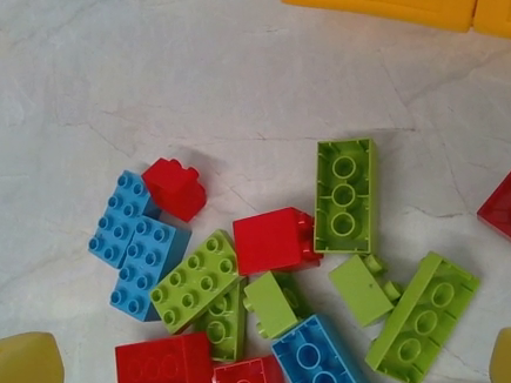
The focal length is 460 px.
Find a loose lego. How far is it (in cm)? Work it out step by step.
Position in the image: (343, 196)
Edge pixels: (345, 140), (345, 253)
Apparent size = 253 - 140 = 113 px
Actual size ≈ 6.4 cm
Depth = focal length · actual size / apparent size = 460 · 6.4 / 113 = 26.1 cm
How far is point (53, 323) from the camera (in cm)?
34.9
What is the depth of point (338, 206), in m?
0.253
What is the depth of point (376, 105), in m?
0.281
